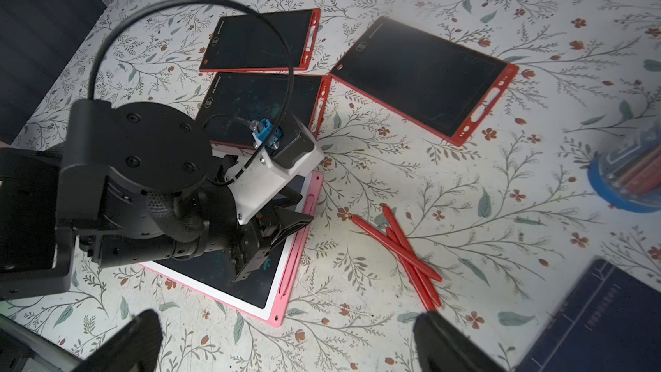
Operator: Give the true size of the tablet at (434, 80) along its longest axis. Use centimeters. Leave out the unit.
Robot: 22.2
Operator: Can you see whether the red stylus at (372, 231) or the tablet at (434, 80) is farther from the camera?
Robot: tablet
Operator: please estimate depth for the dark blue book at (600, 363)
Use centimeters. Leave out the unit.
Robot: 22.2
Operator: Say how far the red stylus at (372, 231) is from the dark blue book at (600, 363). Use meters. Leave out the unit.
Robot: 0.208
